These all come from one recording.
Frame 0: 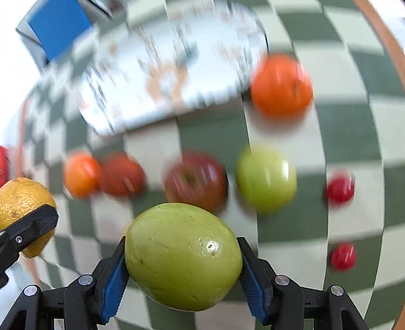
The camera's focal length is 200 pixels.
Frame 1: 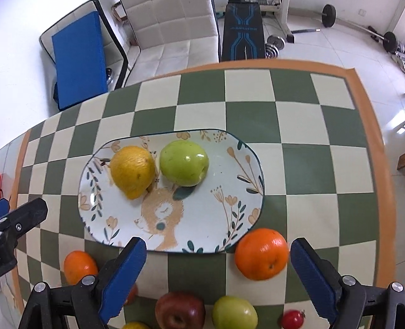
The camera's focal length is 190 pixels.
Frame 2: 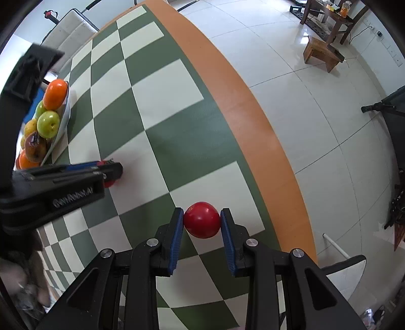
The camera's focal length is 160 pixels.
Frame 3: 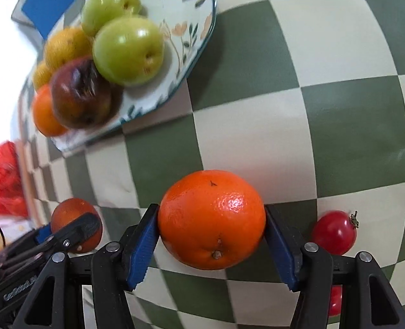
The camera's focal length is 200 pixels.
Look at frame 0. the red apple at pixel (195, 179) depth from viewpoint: 6.7 in
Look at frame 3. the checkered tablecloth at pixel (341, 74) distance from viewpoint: 3.6 in
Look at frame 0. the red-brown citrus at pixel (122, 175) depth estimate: 8.1 in
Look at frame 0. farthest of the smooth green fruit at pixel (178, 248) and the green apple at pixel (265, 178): The green apple
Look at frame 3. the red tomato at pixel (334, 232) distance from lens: 3.8 in
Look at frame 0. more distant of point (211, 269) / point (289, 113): Point (289, 113)
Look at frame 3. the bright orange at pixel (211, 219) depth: 3.3 in
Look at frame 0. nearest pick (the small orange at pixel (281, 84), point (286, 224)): The small orange at pixel (281, 84)
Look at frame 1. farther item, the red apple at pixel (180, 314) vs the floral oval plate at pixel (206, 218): The floral oval plate
